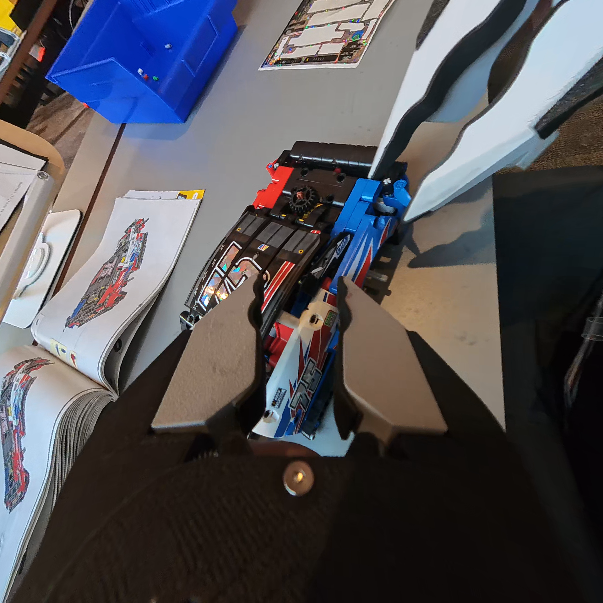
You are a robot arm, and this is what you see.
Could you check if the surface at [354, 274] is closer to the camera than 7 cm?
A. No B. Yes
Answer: A
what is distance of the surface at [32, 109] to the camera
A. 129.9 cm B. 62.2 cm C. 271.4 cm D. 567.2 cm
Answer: A
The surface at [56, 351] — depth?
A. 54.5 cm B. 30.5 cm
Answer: B
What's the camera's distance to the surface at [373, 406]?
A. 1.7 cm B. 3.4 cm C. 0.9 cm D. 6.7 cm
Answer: D
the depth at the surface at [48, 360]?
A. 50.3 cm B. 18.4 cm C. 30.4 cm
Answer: C
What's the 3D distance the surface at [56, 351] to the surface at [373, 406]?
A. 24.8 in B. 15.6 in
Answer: B
